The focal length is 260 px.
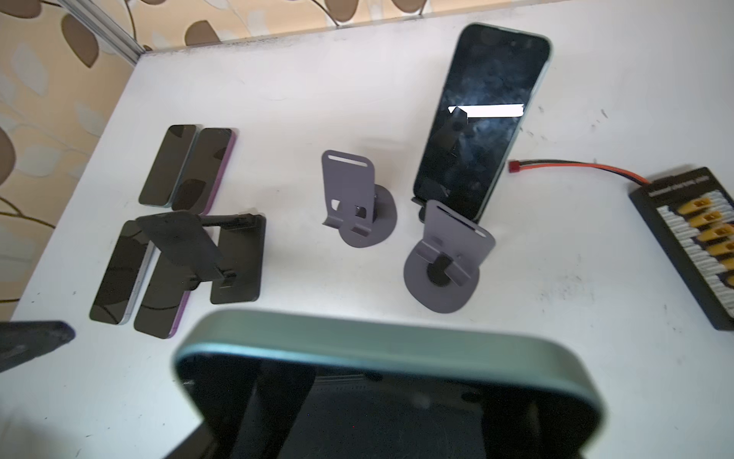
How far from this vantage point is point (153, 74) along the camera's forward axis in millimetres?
571

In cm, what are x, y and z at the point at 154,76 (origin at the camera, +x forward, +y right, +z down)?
(56.7, -48.3, -30.4)

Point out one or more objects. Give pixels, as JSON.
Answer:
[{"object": "folded black stand", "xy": [221, 254]}, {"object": "connector board", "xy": [695, 238]}]

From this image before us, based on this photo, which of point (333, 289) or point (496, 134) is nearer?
point (496, 134)

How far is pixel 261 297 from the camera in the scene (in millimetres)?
348

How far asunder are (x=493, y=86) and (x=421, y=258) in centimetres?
18.4

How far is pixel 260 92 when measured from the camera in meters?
0.478

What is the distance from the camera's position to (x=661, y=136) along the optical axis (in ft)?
0.991

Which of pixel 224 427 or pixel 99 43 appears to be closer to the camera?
pixel 224 427

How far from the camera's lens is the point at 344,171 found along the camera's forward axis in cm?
25.9

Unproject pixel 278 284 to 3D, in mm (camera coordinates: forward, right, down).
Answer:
(349, -127, 76)

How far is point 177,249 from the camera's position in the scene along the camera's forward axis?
0.940 feet

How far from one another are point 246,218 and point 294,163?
4.33 inches

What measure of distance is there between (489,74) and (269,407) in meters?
0.243

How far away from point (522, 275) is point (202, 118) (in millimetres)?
585

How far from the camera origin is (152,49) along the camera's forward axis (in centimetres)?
57.6

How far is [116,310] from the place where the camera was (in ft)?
1.262
